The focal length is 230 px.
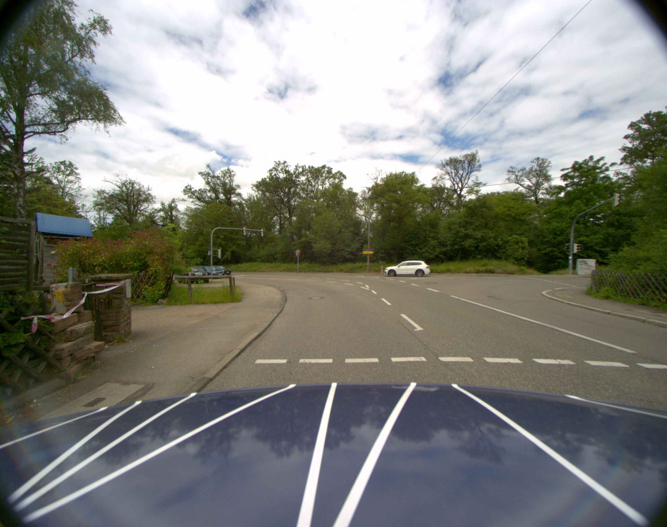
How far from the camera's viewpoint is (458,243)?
29.4 meters

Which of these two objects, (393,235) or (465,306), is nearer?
(465,306)

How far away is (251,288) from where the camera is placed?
15.2 m

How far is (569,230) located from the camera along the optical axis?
2536 centimetres

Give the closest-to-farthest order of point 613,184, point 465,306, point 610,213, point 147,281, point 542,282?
1. point 147,281
2. point 465,306
3. point 542,282
4. point 610,213
5. point 613,184

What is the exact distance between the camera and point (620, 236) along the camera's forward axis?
24.1 metres

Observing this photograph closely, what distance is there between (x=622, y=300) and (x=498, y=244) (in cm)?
2172

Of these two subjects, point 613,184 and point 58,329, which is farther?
point 613,184

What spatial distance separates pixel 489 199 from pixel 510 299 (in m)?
21.8

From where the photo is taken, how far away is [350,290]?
14.2 meters

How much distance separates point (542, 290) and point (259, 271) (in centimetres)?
3559

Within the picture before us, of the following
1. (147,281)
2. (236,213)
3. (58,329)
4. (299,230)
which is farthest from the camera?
(236,213)

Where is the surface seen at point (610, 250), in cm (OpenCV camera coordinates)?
(2829, -162, 2408)

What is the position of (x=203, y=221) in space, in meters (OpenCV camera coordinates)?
(-26.95, -9.15, 47.90)

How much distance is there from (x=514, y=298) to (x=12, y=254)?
1454cm

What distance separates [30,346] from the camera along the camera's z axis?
246 cm

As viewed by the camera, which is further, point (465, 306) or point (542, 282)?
point (542, 282)

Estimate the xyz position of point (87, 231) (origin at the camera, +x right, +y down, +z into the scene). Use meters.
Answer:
(-9.39, -1.31, 8.89)

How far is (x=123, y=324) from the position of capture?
452 cm

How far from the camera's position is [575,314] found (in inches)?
298

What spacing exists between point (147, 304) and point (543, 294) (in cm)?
1774

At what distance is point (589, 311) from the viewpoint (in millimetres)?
7767

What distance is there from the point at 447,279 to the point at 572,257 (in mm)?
16691
